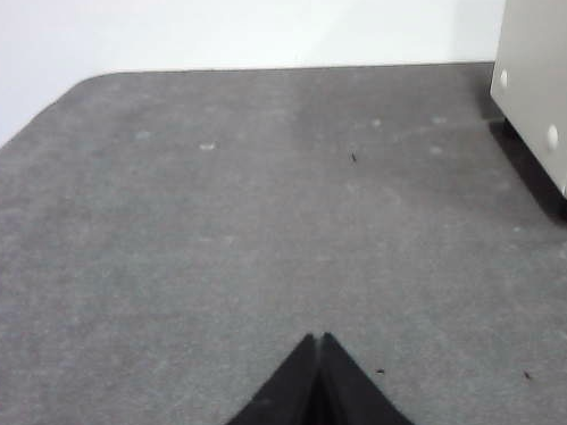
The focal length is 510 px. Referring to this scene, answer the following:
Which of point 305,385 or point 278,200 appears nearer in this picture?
point 305,385

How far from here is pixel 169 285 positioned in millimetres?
336

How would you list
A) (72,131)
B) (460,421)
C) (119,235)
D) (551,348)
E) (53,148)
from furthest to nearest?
(72,131) > (53,148) > (119,235) > (551,348) > (460,421)

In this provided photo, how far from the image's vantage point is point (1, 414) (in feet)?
0.861

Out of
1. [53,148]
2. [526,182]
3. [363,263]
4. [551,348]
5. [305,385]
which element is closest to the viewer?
[305,385]

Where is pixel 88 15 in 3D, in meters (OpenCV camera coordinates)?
(-0.248, -0.251, 0.686)

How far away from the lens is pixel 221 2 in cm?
67.2

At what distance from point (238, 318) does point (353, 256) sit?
93 mm

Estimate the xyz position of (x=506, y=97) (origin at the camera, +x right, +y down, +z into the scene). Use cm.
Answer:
(20.1, -10.4, 45.8)

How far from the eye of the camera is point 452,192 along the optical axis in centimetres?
41.1

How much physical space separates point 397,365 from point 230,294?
0.113 metres

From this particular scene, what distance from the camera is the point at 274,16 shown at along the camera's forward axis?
2.226 ft

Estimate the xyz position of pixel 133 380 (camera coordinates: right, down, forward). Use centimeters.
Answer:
(-7.8, 8.7, 27.3)

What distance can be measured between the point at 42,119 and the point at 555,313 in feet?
1.799

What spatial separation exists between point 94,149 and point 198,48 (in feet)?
0.817

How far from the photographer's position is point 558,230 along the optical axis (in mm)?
358

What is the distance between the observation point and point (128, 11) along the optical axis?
68.2cm

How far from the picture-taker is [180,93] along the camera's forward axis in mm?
649

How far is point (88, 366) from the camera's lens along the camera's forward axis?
28.4cm

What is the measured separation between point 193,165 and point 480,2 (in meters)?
0.444

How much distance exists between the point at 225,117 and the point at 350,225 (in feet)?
0.835

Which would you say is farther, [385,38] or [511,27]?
[385,38]

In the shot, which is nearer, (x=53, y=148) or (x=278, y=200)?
(x=278, y=200)
